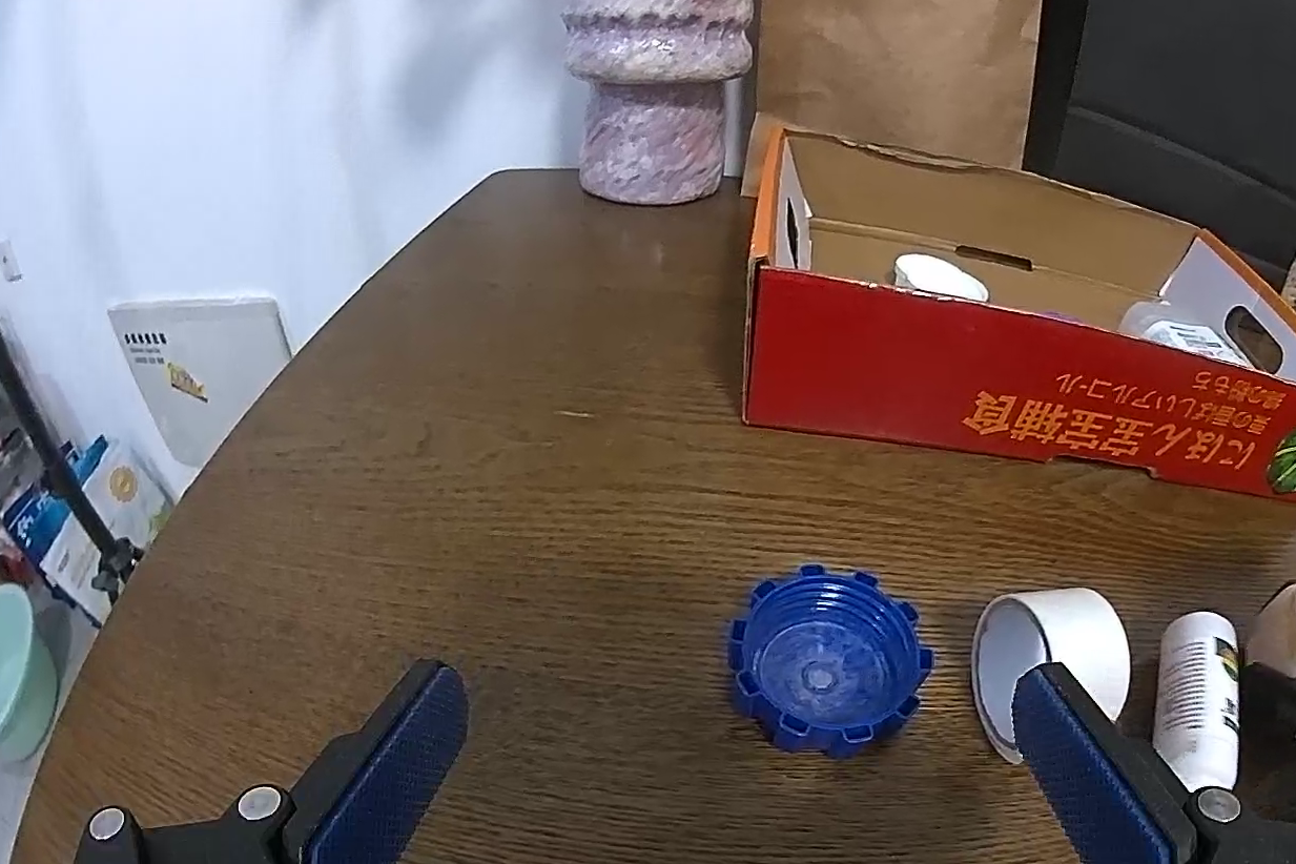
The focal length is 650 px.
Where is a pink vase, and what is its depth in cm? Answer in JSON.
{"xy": [657, 15], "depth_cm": 31.7}
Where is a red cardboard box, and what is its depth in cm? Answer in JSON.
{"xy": [1031, 370], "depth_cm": 21.8}
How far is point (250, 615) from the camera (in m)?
0.168
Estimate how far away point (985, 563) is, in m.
0.212
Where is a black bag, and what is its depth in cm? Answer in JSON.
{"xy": [1194, 57], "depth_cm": 29.3}
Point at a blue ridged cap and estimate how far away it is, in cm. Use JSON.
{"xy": [832, 664], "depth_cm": 17.3}
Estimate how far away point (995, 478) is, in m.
0.244
